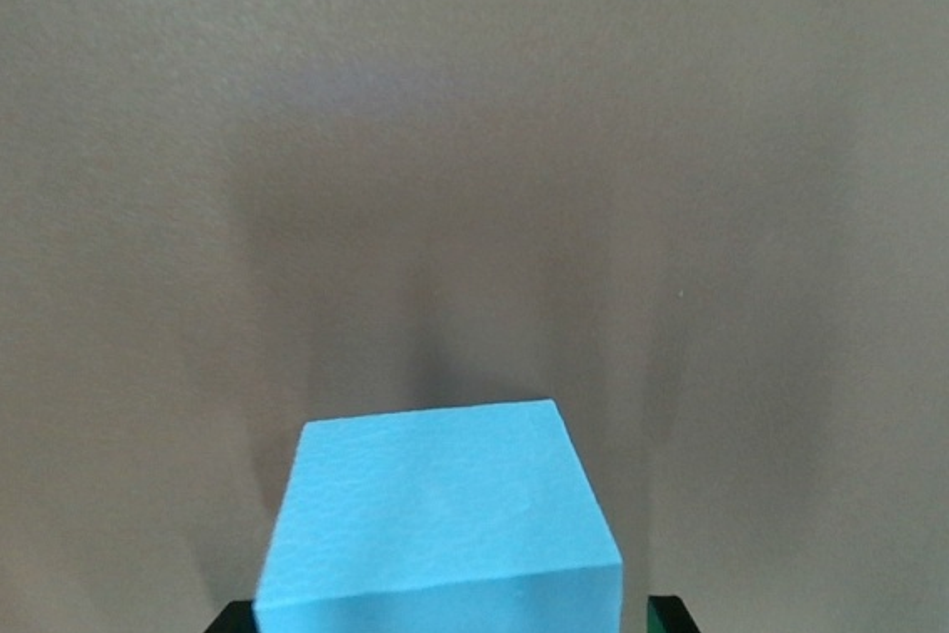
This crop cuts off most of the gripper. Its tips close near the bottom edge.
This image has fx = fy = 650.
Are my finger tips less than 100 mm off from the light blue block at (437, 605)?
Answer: yes
